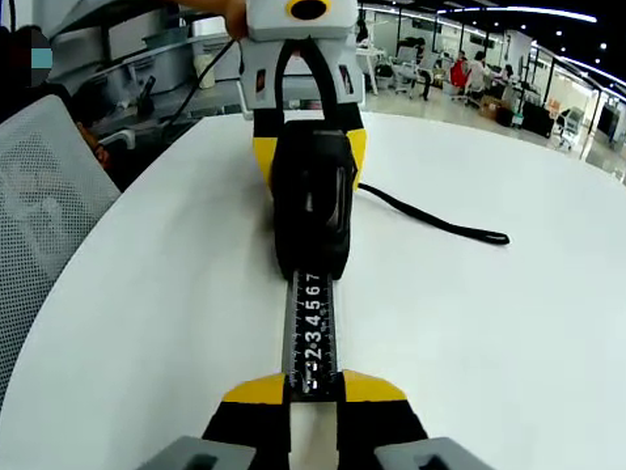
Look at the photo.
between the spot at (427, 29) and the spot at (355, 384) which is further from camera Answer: The spot at (427, 29), it's more distant.
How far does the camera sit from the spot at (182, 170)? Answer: 301 millimeters, roughly.
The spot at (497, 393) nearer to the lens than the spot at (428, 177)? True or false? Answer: true
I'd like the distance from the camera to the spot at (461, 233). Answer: The depth is 211 millimeters.
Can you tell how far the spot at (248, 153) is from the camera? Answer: I'd estimate 327 millimeters.
